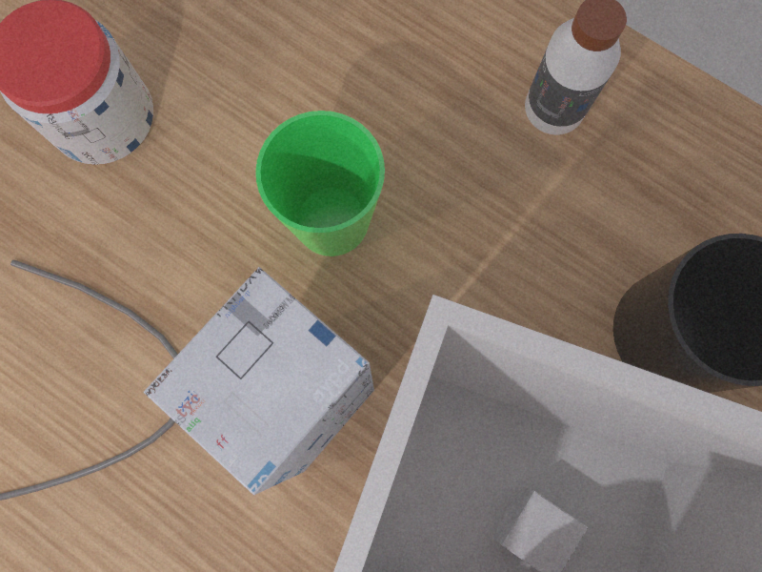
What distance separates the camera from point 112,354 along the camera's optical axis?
0.509 m

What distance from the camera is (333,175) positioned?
512mm

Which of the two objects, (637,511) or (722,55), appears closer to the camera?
(637,511)

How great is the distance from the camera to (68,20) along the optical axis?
455mm

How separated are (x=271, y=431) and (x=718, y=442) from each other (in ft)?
0.673

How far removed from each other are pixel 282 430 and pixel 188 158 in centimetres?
30.2

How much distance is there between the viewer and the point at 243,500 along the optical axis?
489 mm

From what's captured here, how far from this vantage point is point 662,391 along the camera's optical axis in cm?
28.5

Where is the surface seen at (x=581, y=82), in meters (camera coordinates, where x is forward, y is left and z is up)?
(0.463, -0.130, 0.132)

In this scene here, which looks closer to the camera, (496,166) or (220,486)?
(220,486)

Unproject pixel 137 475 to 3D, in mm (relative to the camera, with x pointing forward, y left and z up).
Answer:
(492, 168, -130)

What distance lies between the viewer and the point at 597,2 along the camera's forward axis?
1.422 ft

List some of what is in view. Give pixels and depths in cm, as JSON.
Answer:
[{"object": "cup", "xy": [322, 179], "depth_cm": 51.6}, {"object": "jar", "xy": [72, 82], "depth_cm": 44.6}]

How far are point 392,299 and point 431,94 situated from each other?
163 mm

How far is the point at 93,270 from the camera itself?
1.712ft

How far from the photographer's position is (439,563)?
1.565 ft

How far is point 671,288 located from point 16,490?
17.54 inches

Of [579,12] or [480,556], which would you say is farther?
[480,556]
